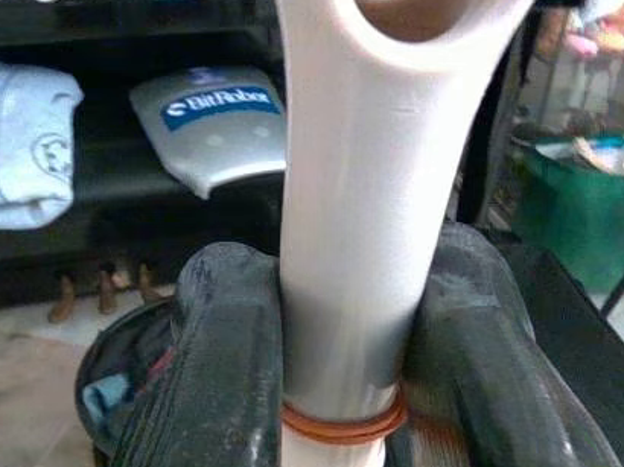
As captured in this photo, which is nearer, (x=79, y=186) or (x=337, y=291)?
(x=337, y=291)

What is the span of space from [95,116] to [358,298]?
774 millimetres

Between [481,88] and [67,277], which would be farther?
[67,277]

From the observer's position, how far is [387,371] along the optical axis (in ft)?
0.289

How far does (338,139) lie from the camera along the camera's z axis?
0.217 ft

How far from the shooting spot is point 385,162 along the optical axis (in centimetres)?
6.6

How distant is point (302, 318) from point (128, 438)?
30 mm

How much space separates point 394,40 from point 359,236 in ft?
0.075

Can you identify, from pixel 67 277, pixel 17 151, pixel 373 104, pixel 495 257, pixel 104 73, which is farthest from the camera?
pixel 67 277

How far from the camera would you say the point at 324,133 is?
6.7 centimetres

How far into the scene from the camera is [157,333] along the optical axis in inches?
28.79

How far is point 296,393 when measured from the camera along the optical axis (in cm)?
9.3

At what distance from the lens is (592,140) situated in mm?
1271

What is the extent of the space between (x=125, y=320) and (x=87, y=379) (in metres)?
0.095

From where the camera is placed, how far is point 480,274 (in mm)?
85

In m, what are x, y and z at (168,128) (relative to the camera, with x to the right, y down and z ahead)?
(-0.173, -0.126, 0.731)

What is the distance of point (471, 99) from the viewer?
66mm

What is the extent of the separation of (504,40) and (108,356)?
0.712 metres

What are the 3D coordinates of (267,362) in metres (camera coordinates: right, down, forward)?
(-0.005, 0.015, 0.071)

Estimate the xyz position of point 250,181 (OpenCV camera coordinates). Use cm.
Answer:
(-7.0, -5.8, 68.6)

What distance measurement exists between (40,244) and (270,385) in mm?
701

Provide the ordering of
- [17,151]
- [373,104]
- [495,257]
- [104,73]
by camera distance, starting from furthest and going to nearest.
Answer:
[104,73], [17,151], [495,257], [373,104]

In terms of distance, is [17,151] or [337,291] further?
[17,151]
